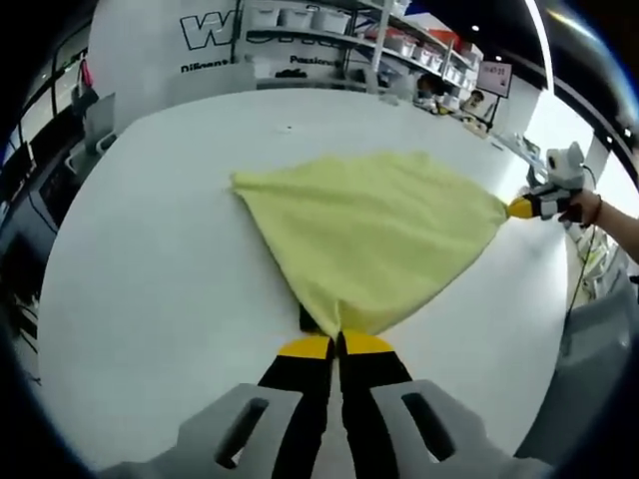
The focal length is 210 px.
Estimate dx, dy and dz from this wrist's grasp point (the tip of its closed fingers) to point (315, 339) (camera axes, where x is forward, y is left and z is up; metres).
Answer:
(-0.023, 0.003, -0.002)

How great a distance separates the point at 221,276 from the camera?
151 millimetres

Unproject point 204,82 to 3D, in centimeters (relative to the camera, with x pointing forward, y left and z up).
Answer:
(67.0, 57.0, 74.4)

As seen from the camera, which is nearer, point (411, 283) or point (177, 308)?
point (177, 308)

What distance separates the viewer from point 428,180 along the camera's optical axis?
0.944 feet

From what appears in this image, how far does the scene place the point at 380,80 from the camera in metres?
2.25

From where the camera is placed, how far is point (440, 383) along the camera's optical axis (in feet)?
0.37

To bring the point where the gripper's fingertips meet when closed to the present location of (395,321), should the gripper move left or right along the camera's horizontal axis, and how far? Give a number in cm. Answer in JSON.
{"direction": "right", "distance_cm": 5.4}

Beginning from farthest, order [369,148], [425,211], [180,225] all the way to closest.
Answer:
1. [369,148]
2. [425,211]
3. [180,225]

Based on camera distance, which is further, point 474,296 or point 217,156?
point 217,156

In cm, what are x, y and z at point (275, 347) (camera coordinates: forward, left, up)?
(12.3, 3.2, -7.1)

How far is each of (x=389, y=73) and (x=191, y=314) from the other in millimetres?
3713

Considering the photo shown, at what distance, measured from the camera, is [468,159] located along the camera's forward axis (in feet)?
1.54

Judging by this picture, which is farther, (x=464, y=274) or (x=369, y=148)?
(x=369, y=148)

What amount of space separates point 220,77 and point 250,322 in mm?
1108

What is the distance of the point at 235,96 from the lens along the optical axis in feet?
2.08

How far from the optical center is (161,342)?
105 mm

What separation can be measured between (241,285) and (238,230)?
59mm

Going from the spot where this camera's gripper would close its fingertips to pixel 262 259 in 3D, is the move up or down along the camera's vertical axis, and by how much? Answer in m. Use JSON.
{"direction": "up", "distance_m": 0.034}

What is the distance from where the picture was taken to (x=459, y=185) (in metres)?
0.30

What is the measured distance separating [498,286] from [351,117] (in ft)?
1.69

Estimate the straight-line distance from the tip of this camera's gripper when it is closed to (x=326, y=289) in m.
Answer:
0.03

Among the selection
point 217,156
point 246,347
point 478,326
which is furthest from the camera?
point 217,156

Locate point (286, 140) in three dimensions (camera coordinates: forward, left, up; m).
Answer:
(0.332, 0.066, 0.171)

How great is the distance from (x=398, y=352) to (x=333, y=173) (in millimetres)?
203

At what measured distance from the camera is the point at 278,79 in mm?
1504
